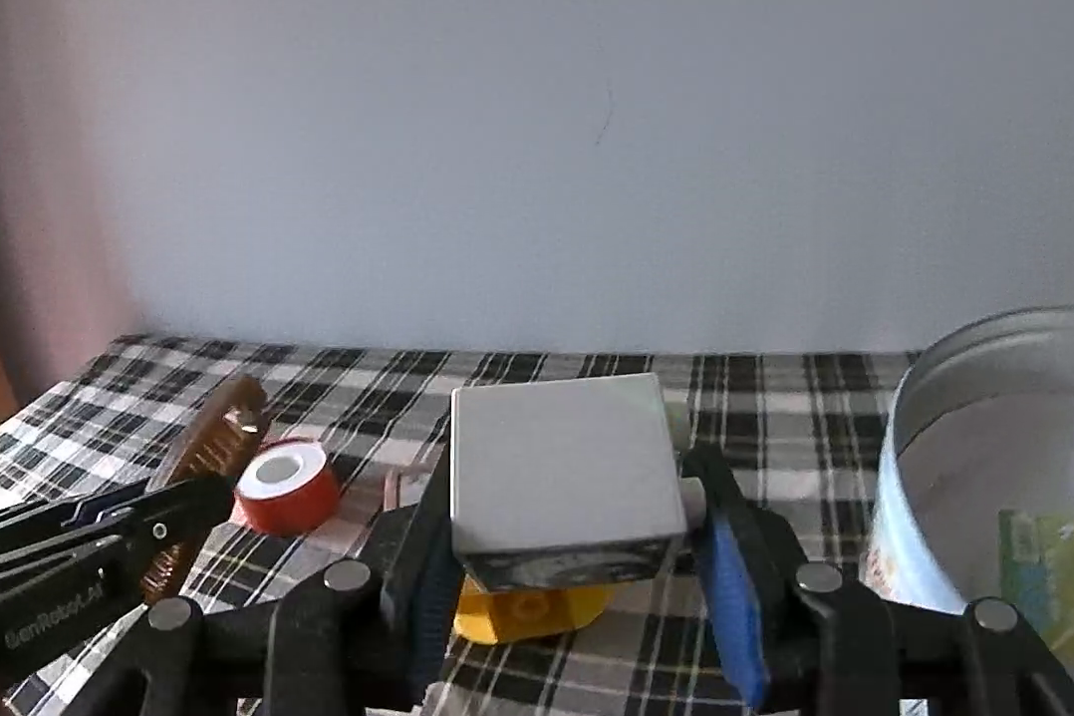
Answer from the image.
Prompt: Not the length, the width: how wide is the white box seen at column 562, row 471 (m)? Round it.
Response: ~0.04 meters

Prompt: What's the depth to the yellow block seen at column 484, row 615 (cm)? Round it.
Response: ~18 centimeters

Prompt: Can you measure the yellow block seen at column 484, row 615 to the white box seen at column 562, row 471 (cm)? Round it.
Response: ~12 centimeters

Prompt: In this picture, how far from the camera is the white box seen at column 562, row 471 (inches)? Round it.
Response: ~4 inches

